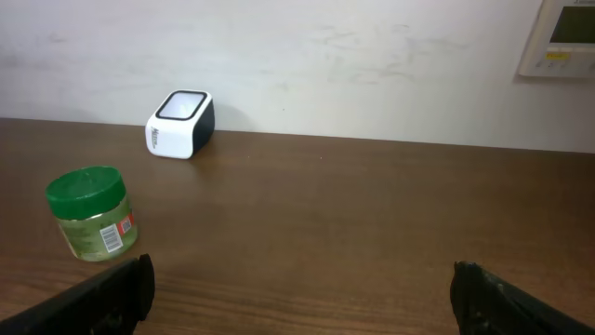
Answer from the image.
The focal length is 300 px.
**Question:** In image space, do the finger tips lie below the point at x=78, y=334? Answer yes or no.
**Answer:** no

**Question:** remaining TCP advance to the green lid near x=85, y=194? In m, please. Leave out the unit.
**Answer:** 0.179

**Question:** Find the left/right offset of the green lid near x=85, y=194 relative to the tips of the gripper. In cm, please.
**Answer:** 20.3 to the left

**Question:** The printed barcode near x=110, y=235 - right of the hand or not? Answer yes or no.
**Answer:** no

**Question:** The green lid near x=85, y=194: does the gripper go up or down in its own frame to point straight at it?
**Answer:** down

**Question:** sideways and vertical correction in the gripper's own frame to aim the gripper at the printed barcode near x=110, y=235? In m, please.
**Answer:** 0.193 to the left, then 0.124 down

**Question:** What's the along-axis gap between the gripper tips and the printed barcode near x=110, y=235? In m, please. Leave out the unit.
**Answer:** 0.180

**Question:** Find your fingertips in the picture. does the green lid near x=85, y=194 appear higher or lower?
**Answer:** higher

